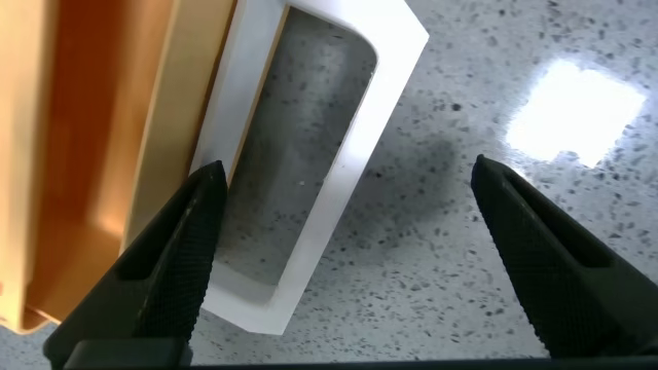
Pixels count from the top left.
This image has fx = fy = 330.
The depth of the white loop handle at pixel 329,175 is 13.0 cm.
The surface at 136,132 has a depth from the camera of 14.6 cm.
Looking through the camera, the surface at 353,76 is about 14.9 cm away.
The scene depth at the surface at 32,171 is 11.4 cm.
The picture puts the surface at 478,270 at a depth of 16.1 cm.
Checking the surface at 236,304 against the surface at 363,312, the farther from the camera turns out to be the surface at 363,312.
